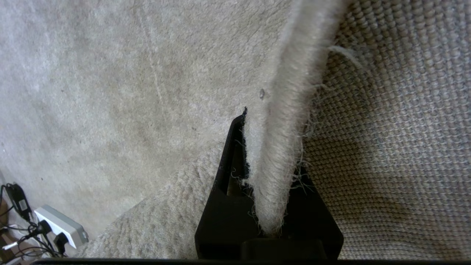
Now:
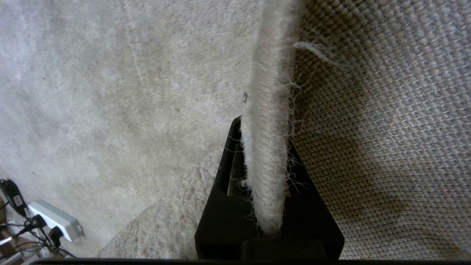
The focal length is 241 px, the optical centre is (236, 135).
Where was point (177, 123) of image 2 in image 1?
[192, 141]
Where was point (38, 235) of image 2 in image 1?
[41, 240]
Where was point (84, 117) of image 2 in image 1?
[99, 129]
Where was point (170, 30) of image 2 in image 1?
[192, 56]
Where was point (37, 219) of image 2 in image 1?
[43, 225]
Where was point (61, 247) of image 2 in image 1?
[65, 253]
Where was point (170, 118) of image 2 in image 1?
[186, 136]
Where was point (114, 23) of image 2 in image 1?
[137, 45]
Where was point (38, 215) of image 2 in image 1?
[44, 220]
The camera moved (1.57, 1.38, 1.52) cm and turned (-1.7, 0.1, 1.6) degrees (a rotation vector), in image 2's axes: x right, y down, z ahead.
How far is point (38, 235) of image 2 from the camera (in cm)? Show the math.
Match in image 1: (41, 240)
Lens distortion: small
Corrected for the turn = (41, 240) rotated by (1.7, -0.1, -1.6) degrees = (46, 237)
Shift in x = 46 - 38 = 8 px, too small to triangulate
Estimated depth ≈ 77.7 cm
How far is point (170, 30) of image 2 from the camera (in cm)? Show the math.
Match in image 1: (192, 56)
Lens distortion: small
Corrected for the turn = (192, 56) rotated by (1.7, -0.1, -1.6) degrees = (189, 49)
Shift in x = 189 - 170 = 19 px
Pixels from centre = 189 - 236 = -47 px
Depth = (focal length * move right - pixels from centre * move ahead) / shift = (241 * 1.57 - (-47) * 1.52) / 19 = (378.37 - (-71.44)) / 19 = 449.81 / 19 = 23.7 cm
